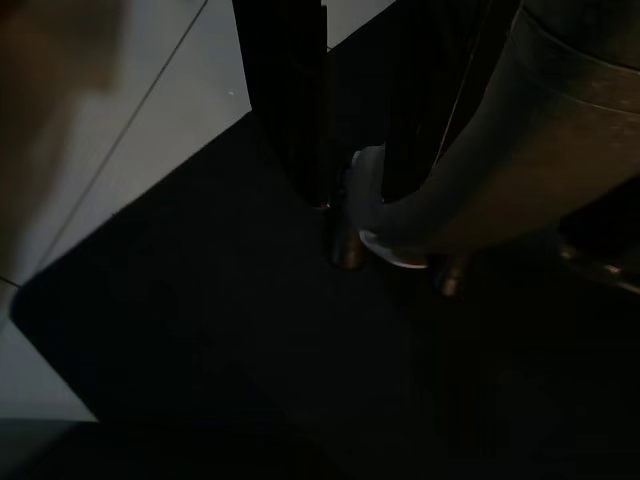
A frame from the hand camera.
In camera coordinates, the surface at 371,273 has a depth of 61.5 centimeters.
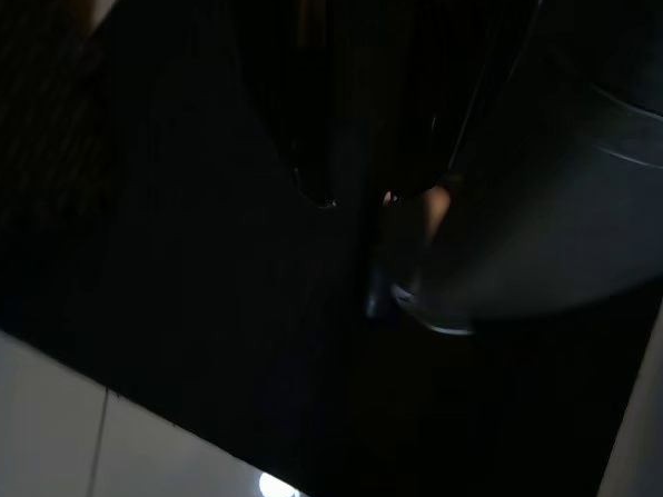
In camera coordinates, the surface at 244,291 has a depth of 56.5 centimeters.
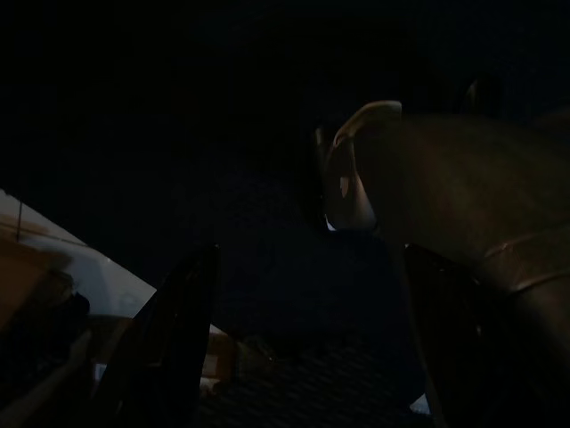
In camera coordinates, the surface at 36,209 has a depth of 59.2 centimeters.
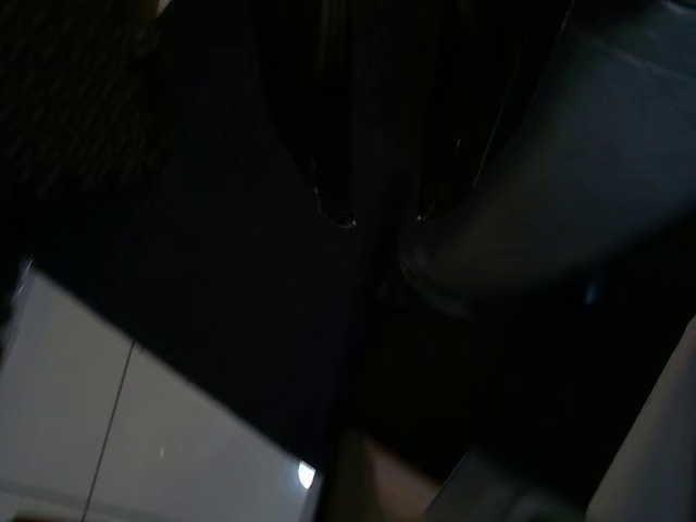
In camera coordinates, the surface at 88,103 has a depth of 53.0 centimeters.
